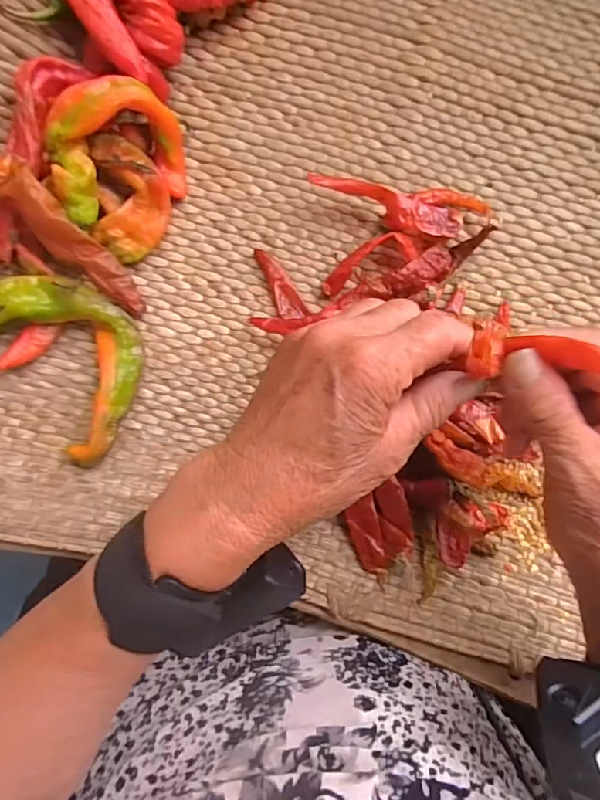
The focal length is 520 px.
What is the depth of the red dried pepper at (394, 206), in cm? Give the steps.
Edges: (308, 177), (458, 233)
Real span ~ 10.4 cm
Apparent span = sqrt((458 - 308)**2 + (233 - 177)**2) = 160 px
Distance from the camera = focal length * real span / apparent span = 520 * 10.4 / 160 = 33.8 cm
